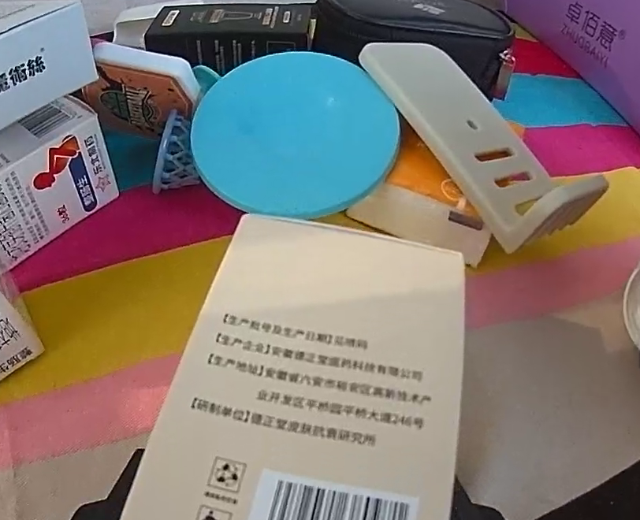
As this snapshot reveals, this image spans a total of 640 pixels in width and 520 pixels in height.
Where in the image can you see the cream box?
(295, 459)

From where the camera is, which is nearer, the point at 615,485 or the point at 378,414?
the point at 378,414

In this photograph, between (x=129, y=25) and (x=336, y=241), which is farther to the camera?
(x=129, y=25)

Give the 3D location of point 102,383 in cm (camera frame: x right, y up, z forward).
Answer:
(-6.5, -3.5, 13.0)

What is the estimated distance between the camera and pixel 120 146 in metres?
0.21

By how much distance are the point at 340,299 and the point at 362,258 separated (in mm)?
11

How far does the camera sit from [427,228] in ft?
0.54

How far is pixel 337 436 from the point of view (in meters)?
0.08

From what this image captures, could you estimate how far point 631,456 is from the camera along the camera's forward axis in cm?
12.2

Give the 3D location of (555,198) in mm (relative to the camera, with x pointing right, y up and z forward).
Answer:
(67, 19, 128)

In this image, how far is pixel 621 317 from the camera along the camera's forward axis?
160 mm

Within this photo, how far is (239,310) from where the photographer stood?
0.299 ft

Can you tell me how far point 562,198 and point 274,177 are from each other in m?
0.09

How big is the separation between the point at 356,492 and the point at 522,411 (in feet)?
0.27

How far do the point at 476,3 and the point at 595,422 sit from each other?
220mm

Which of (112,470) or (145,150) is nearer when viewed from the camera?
(112,470)

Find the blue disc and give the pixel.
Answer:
(295, 132)

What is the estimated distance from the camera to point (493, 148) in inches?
6.42

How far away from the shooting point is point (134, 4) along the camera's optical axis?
336 millimetres
